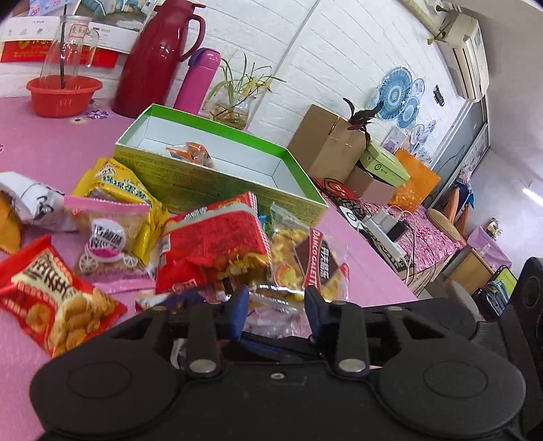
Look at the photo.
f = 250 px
Input: Is point (112,67) more than 80 centimeters from where the picture was taken? Write 1 for yes and 0 for no.
Output: 0
Input: camera to point (305,242) distance pls
Answer in cm. Leave out the unit.
Output: 24.4
Input: Would you say point (171,232) or point (230,153) is farther from the camera?
Output: point (230,153)
